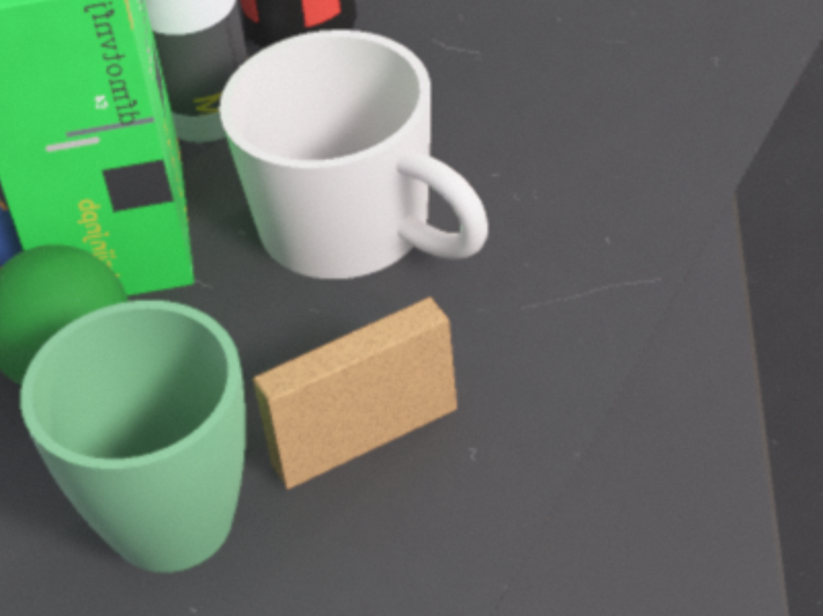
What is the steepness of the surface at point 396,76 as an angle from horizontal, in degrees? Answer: 86°.
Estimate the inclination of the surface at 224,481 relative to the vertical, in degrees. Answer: 10°.
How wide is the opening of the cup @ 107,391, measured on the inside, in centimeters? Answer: 6.6 cm.
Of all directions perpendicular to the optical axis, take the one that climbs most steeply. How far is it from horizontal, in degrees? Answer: 44°.
